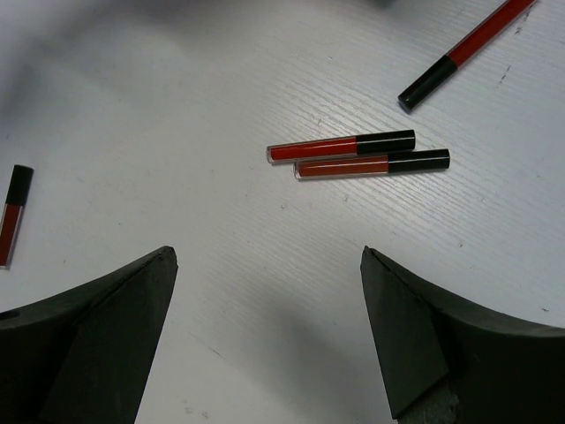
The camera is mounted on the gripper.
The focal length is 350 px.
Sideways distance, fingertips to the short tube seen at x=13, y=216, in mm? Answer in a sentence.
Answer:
To be in line with the short tube seen at x=13, y=216, the fingertips should slide 256 millimetres to the left.
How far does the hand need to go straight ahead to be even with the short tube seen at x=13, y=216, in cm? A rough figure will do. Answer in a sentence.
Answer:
The along-axis distance from the fingertips to the short tube seen at x=13, y=216 works out to 13 centimetres.
